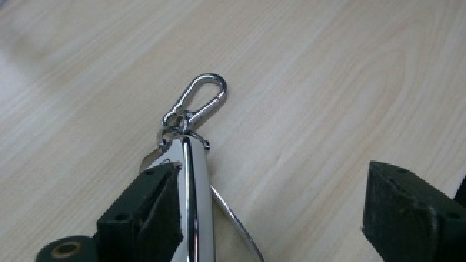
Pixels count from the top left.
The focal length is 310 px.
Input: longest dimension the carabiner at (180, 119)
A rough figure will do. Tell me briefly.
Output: 4 cm or so.
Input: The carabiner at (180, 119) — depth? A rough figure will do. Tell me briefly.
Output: It's about 17 cm away.
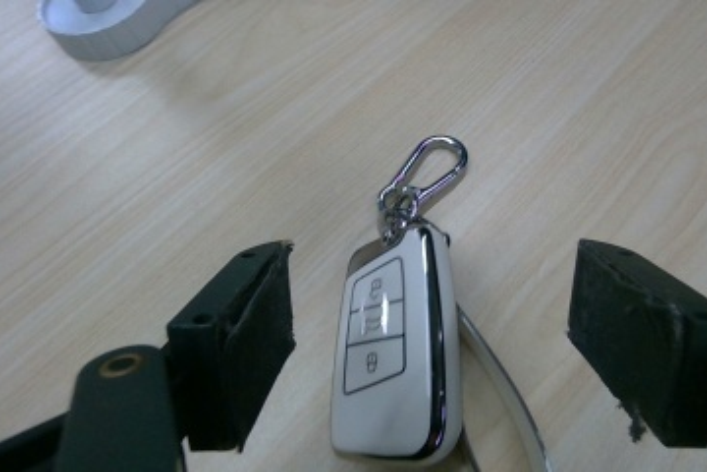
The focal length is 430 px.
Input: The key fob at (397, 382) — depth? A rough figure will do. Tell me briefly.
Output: It's about 12 cm away.
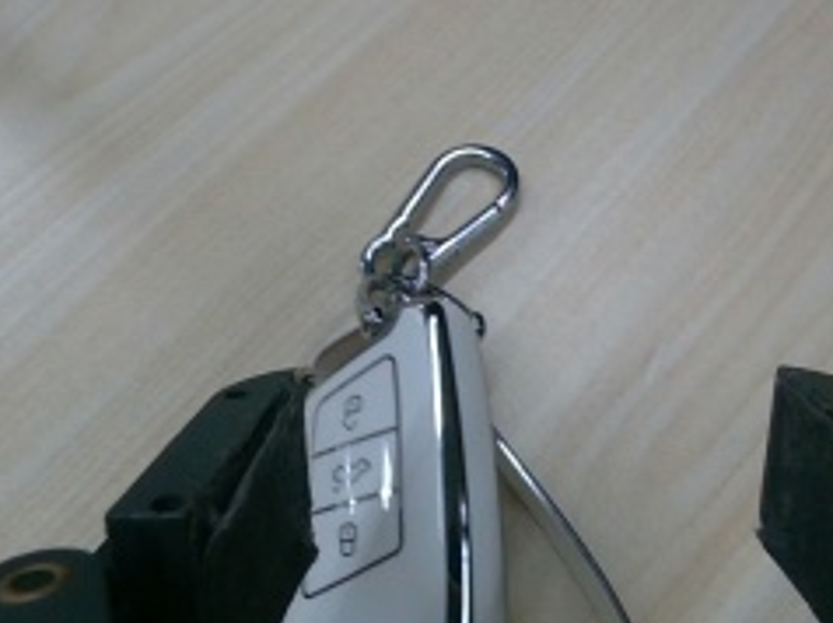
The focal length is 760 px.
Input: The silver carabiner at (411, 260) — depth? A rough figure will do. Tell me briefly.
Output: It's about 17 cm away.
